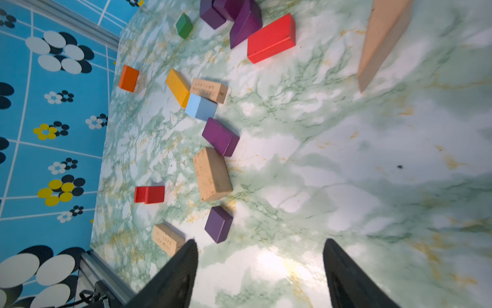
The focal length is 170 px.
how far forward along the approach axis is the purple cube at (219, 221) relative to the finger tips Estimated 8.8 centimetres.
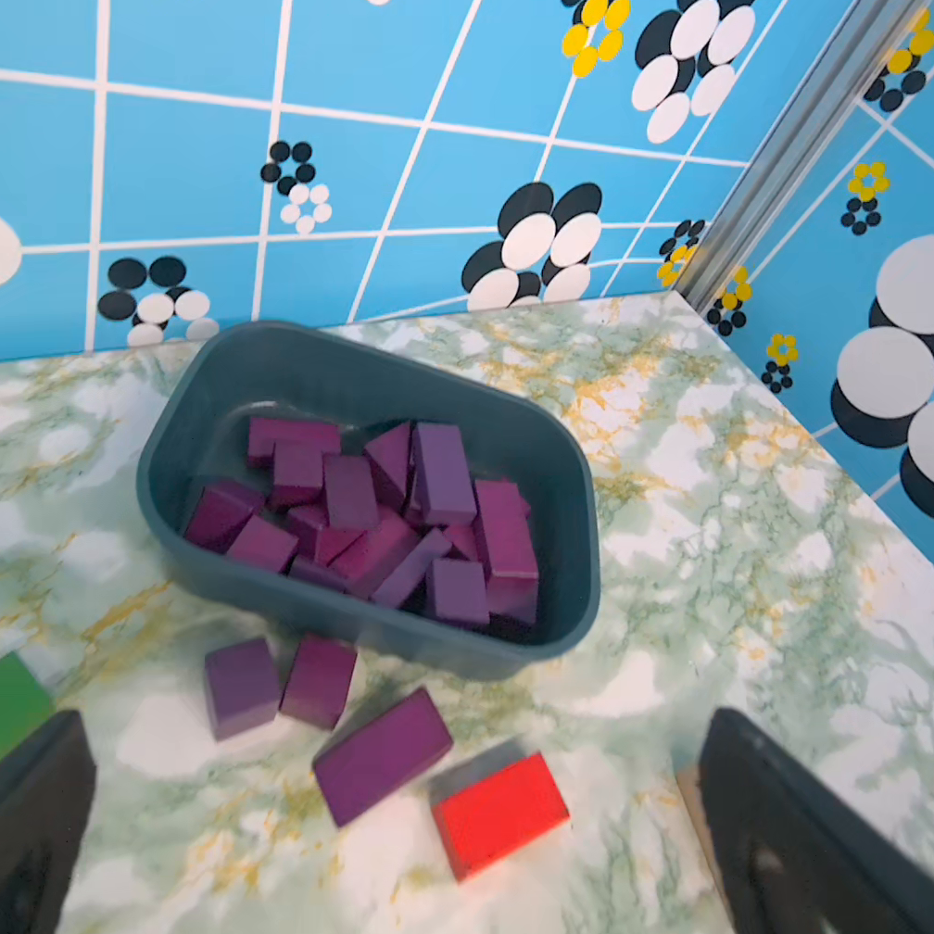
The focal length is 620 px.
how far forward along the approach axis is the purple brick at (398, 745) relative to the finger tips Estimated 13.3 centimetres.
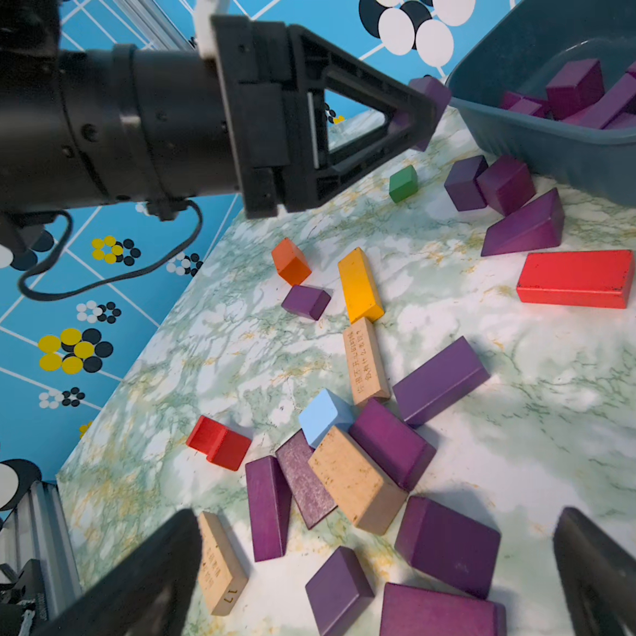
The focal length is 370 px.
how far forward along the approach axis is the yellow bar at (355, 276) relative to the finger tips Estimated 26.7 centimetres.
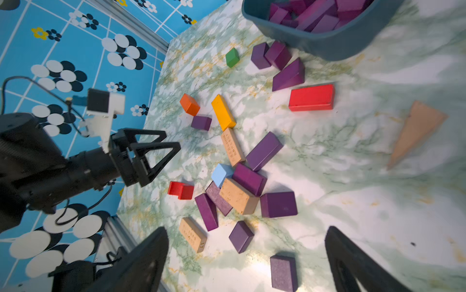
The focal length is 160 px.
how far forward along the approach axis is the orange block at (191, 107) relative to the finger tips Estimated 33.6 centimetres.
